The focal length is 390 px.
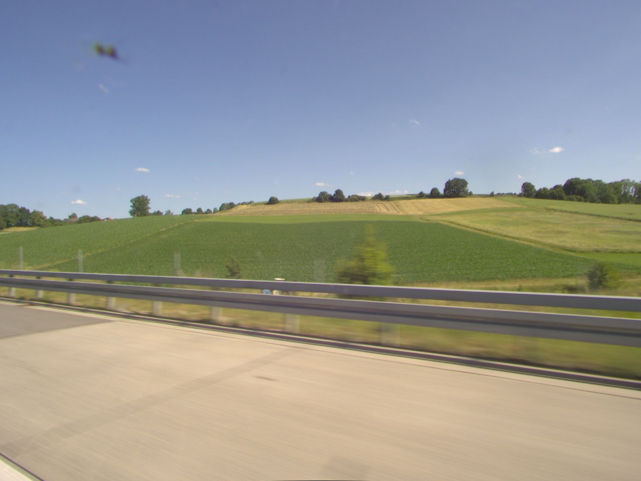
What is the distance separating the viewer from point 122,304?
35.9 feet

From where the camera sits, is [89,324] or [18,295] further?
[18,295]

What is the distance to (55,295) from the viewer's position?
44.3 ft

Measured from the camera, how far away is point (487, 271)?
76254 millimetres

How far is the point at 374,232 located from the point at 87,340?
9048 millimetres

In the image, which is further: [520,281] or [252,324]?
[520,281]

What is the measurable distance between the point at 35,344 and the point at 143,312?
335 cm

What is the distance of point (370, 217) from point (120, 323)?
8.11 m

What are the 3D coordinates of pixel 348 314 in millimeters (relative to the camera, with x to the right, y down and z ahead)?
(456, 1154, 6364)

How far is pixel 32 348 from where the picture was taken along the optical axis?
6269 mm

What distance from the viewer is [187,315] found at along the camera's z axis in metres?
9.19

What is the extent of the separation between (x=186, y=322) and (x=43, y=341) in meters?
2.60

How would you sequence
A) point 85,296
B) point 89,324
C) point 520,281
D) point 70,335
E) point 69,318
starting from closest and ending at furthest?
point 70,335
point 89,324
point 69,318
point 85,296
point 520,281

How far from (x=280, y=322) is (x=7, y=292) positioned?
12.6 metres

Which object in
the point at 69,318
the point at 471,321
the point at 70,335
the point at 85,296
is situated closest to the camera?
the point at 471,321

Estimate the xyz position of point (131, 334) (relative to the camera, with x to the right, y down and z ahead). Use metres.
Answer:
(-3.52, 1.68, 7.28)

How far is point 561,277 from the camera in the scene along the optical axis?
67.0 metres

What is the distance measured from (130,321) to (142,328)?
1.17 m

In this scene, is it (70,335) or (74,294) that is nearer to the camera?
(70,335)

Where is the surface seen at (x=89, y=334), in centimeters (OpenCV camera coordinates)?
(-434, 169, 732)

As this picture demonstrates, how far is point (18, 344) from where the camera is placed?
6469mm

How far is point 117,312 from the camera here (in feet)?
32.7

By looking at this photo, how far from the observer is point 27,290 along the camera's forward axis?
14.4 m
